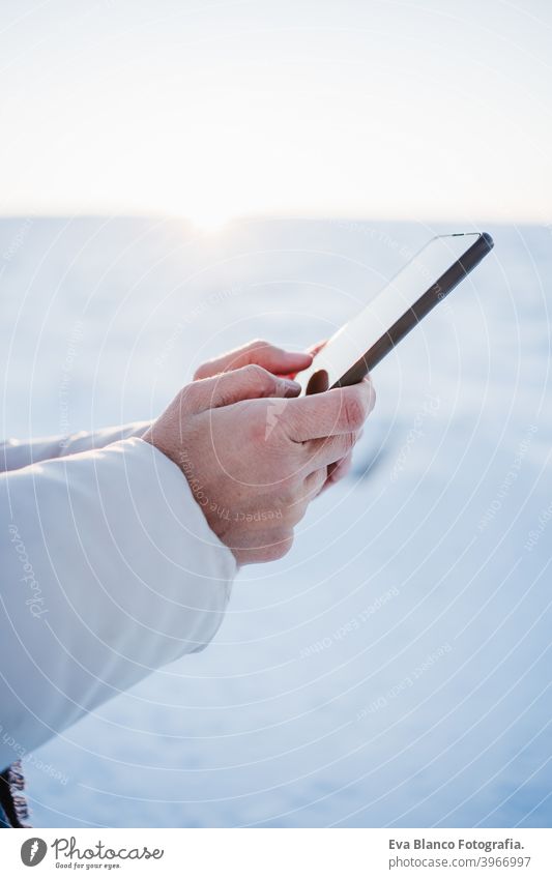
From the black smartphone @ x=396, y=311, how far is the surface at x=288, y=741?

11.5 in

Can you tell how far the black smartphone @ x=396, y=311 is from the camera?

25.7 in

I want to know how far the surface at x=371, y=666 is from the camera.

33.3 in

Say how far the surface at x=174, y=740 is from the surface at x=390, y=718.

5.5 in

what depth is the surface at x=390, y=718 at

31.8 in

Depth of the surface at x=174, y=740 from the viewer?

31.0 in

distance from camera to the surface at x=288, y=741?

30.9 in

